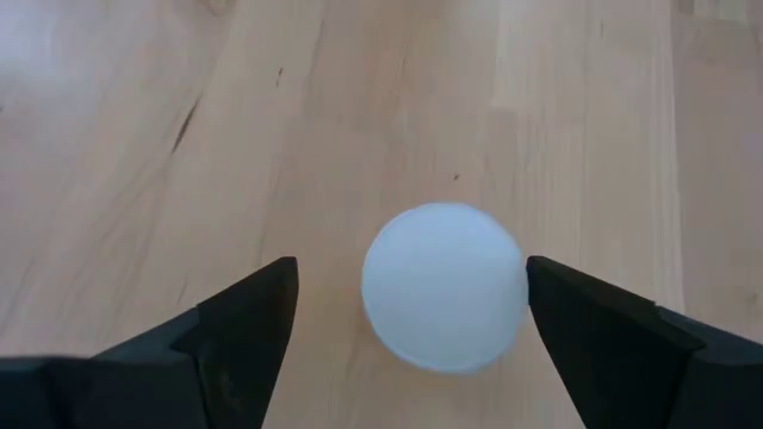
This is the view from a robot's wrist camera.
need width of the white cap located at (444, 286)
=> The white cap located at (444, 286) is roughly 44 mm across.
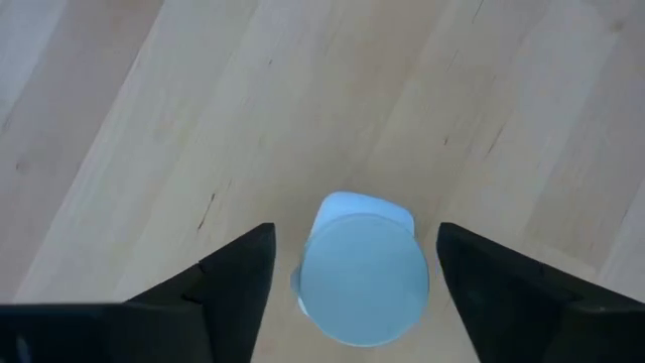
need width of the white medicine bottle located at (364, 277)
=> The white medicine bottle located at (364, 277) is roughly 38 mm across.
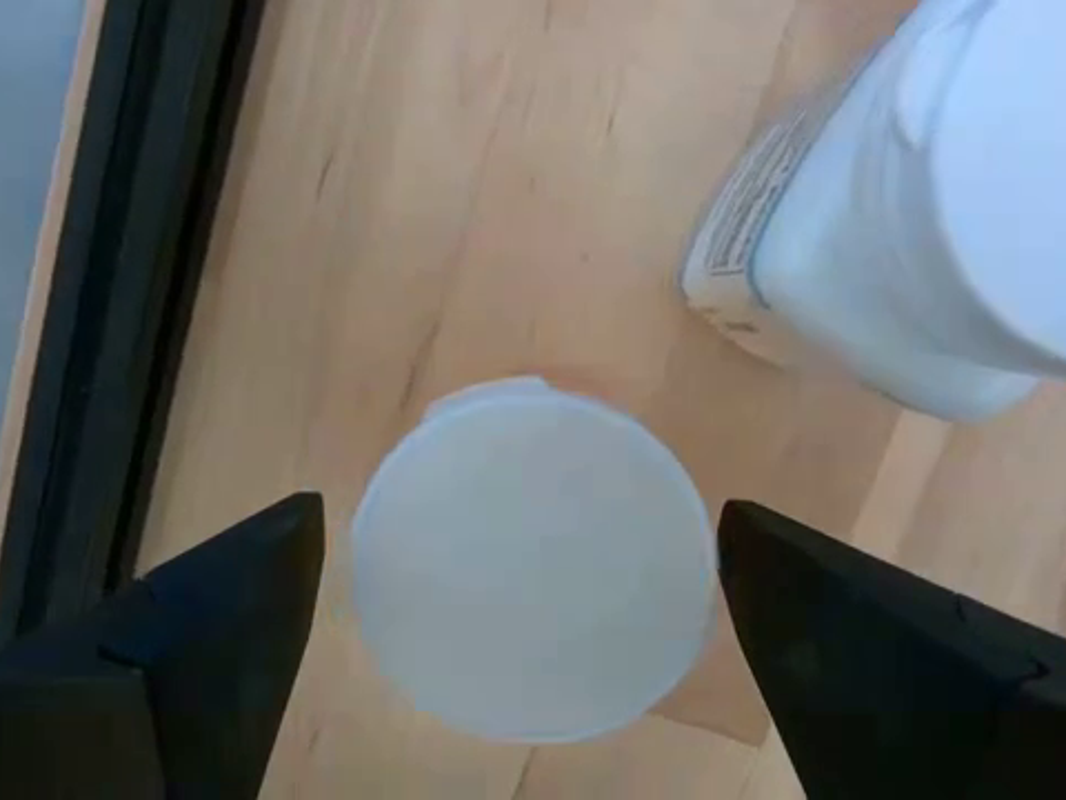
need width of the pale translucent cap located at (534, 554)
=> The pale translucent cap located at (534, 554) is roughly 42 mm across.
